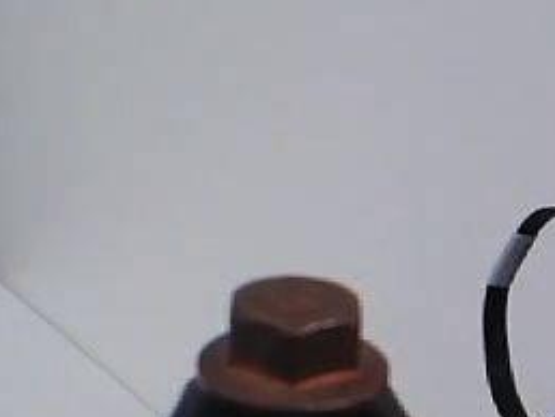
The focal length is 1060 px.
Operator: Compute the norm of the vector from the point at (502, 80) to the point at (97, 183). (in centimeters) Round it. Digits only.
Robot: 32
Operator: the depth at the point at (97, 183) in centimeters? Round it. Digits only.
Robot: 80
Operator: Please compare the point at (1, 188) and the point at (502, 80) and say which is nearer to the camera.
Robot: point at (502, 80)
Operator: Camera-to-point at (136, 284) range in centimeters? Round it. Digits only.
Robot: 80
Operator: Say how far the point at (82, 233) is from the point at (306, 254). (in centimeters) Round it. Digits only.
Robot: 19
Operator: How far back from the lens is the point at (235, 1) in centimeters? Round it. Digits only.
Robot: 73
Operator: Depth estimate for the point at (306, 254), please. (in centimeters) Round it. Digits only.
Robot: 73
Operator: What's the distance between the point at (235, 1) and the point at (136, 284) in centimeters? Round it. Digits only.
Robot: 22
